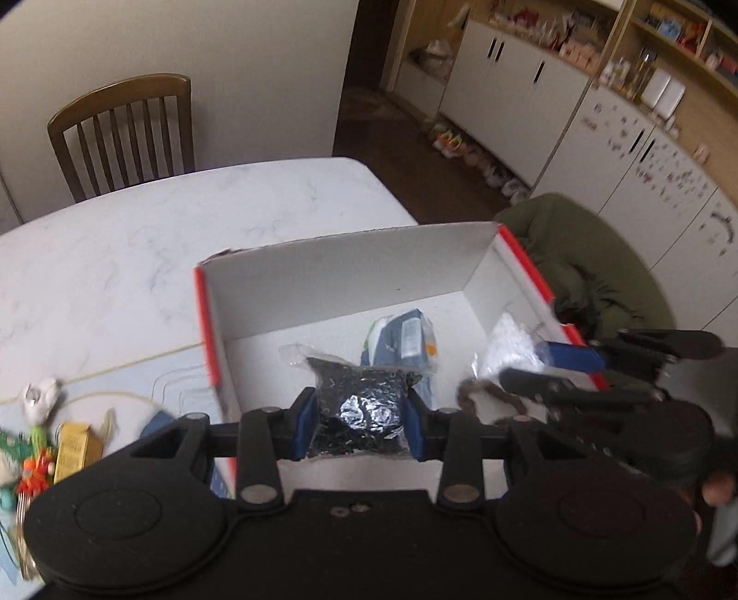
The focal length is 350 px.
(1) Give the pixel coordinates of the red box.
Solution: (323, 284)
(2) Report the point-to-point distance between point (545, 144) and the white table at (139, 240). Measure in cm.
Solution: 196.4 cm
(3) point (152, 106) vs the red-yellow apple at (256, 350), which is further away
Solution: no red-yellow apple in this image
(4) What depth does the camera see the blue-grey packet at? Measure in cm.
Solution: 27.3 cm
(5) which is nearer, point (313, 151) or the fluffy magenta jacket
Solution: no fluffy magenta jacket in this image
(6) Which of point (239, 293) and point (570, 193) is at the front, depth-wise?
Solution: point (239, 293)
